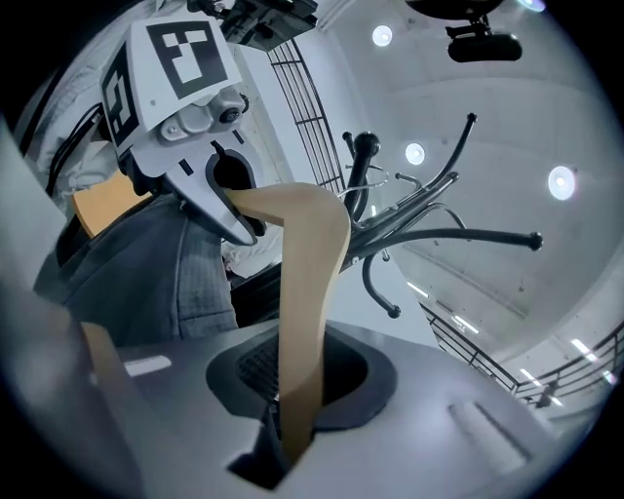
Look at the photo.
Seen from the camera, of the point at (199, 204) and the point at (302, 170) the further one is the point at (302, 170).
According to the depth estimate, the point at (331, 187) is 3.93 m from the camera.
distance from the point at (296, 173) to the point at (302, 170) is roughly 0.18 m
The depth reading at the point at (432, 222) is 3.76 m.
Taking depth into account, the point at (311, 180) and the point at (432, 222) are 3.85 m apart.
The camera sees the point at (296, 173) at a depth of 3.50 m.
